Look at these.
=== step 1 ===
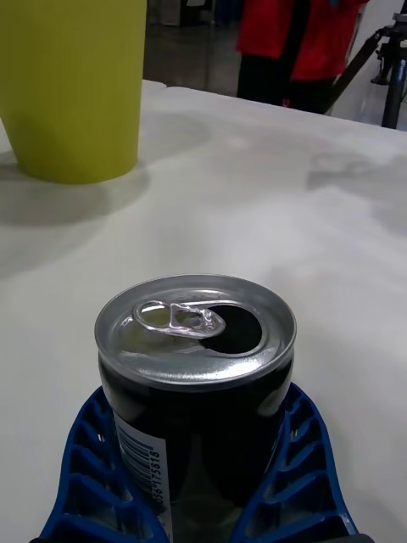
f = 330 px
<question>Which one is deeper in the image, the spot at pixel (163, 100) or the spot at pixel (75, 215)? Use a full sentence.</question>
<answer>As for the spot at pixel (75, 215) and the spot at pixel (163, 100), the farther away is the spot at pixel (163, 100).</answer>
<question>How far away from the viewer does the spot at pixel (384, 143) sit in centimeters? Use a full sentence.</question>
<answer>The z-distance from the camera to the spot at pixel (384, 143) is 64.3 cm.</answer>
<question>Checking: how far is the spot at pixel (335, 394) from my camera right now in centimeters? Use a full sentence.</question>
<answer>The camera depth at the spot at pixel (335, 394) is 22.2 cm.</answer>
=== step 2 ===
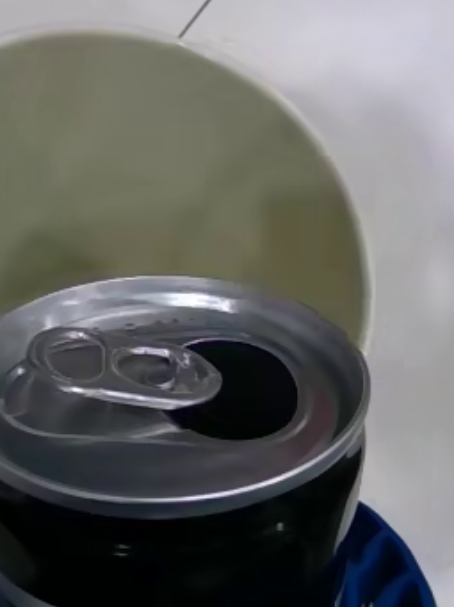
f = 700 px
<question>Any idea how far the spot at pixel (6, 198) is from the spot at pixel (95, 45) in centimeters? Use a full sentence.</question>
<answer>Taking depth into account, the spot at pixel (6, 198) and the spot at pixel (95, 45) are 10.6 cm apart.</answer>
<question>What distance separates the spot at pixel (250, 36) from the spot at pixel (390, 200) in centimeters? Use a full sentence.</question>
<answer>Going straight from the spot at pixel (250, 36) to the spot at pixel (390, 200) covers 17.8 cm.</answer>
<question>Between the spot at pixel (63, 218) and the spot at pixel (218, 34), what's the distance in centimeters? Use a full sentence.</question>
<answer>The spot at pixel (63, 218) and the spot at pixel (218, 34) sit about 25.2 cm from each other.</answer>
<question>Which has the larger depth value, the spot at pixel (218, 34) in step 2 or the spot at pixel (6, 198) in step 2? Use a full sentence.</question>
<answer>When the spot at pixel (218, 34) in step 2 and the spot at pixel (6, 198) in step 2 are compared by camera distance, the farther is the spot at pixel (218, 34) in step 2.</answer>
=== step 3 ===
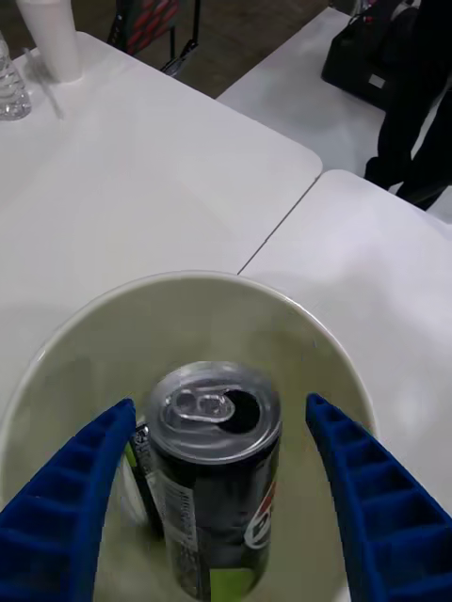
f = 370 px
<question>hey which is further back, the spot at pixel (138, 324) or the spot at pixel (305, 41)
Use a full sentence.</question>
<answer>Of the two, the spot at pixel (138, 324) and the spot at pixel (305, 41), the farther is the spot at pixel (305, 41).</answer>
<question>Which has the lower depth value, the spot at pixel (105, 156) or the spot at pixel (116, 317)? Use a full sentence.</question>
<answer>Looking at the spot at pixel (105, 156) and the spot at pixel (116, 317), what sits nearer the lens is the spot at pixel (116, 317).</answer>
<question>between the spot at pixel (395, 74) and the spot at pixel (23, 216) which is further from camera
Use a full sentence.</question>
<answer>Of the spot at pixel (395, 74) and the spot at pixel (23, 216), the more remote from the camera is the spot at pixel (395, 74).</answer>
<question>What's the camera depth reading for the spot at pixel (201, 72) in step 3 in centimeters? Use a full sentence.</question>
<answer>The estimated depth of the spot at pixel (201, 72) in step 3 from the camera is 203.9 cm.</answer>
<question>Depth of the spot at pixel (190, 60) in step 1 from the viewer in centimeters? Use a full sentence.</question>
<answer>The spot at pixel (190, 60) in step 1 sits 398.2 cm from the camera.</answer>
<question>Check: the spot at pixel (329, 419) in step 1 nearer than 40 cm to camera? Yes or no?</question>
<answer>yes</answer>
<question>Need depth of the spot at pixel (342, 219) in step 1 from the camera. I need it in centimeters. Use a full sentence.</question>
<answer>The distance from the camera to the spot at pixel (342, 219) in step 1 is 40.4 cm.</answer>
